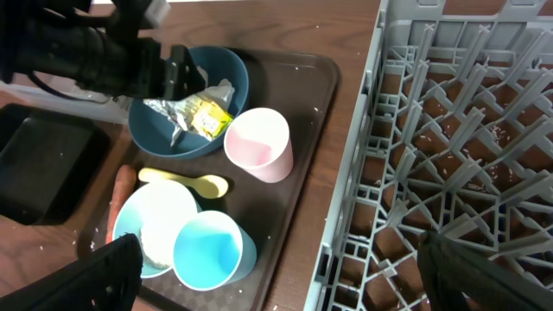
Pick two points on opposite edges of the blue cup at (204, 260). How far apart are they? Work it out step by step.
Real size ≈ 7.5 cm
Endpoints: (182, 283), (239, 226)
Size in the image = √((239 - 182)² + (283 - 226)²) = 81 px
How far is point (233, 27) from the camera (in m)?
0.540
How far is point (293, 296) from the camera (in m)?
0.319
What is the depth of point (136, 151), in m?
0.466
